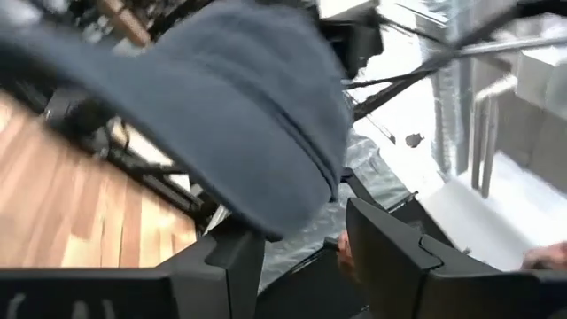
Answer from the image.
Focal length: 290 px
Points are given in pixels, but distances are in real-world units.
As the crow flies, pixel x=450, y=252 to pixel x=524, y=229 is 421 cm.
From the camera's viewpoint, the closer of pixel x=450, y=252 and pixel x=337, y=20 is pixel x=450, y=252.
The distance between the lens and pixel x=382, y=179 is 274 cm.
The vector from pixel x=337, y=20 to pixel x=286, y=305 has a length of 261 cm.
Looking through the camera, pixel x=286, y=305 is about 250 cm away.
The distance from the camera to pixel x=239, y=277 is 7 cm.
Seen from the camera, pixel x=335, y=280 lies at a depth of 246 cm.
